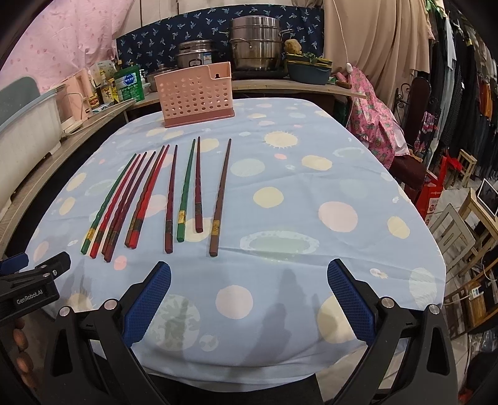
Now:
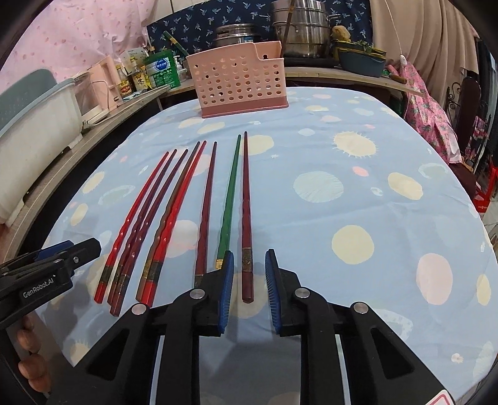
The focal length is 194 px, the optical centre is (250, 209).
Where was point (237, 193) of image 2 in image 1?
[192, 175]
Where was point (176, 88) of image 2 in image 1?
[141, 101]
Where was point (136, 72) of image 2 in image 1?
[104, 85]
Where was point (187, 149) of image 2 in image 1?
[155, 151]
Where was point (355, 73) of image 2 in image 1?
[301, 82]
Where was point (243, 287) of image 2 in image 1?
[196, 223]
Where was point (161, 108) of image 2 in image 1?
[127, 120]
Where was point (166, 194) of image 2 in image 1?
[142, 181]
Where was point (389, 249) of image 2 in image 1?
[296, 198]
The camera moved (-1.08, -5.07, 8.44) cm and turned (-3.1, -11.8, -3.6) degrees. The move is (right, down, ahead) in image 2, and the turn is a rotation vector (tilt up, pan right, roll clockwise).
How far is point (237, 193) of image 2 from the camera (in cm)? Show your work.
Match in image 1: (192, 175)
Lens distortion: small
Corrected for the turn = (192, 175) rotated by (3.1, 11.8, 3.6) degrees = (236, 163)
Disparity in y = 163 - 193 = -30 px
Pixels from centre = 163 - 209 = -46 px
Depth = (focal length × move down - pixels from centre × move ahead) / disparity = (194 × (-5.07) - (-46) × 8.44) / (-30) = (-983.58 - (-388.24)) / (-30) = -595.34 / (-30) = 19.8 cm
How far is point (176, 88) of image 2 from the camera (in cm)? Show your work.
Match in image 1: (141, 101)
Lens distortion: too large to triangulate
Estimated depth ≈ 63.4 cm
